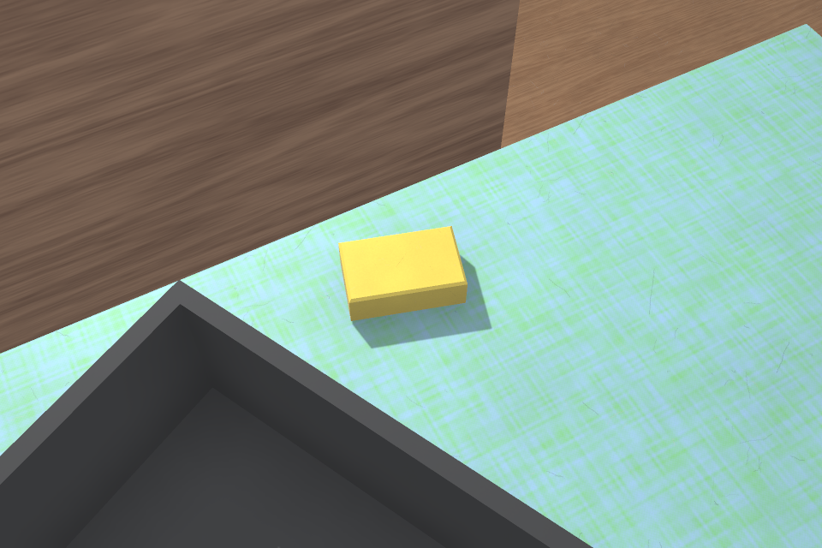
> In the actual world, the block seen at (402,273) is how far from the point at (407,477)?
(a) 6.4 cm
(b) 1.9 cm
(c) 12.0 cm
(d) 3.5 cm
(c) 12.0 cm
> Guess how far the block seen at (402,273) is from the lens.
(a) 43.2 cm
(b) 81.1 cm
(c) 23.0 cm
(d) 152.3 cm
(a) 43.2 cm
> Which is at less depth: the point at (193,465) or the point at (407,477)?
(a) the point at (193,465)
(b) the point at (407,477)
(b) the point at (407,477)
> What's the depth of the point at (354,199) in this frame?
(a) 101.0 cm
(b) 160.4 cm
(a) 101.0 cm
